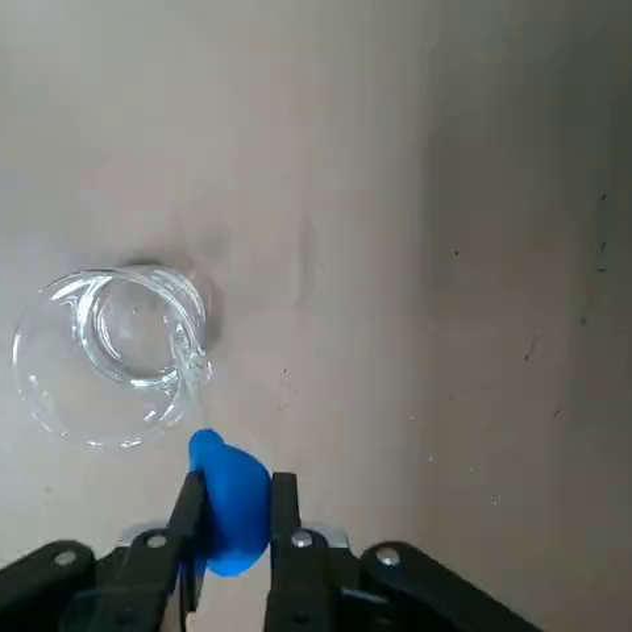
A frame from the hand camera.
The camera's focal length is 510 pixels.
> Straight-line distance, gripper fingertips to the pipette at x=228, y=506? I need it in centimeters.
Close to 1.9 centimeters.
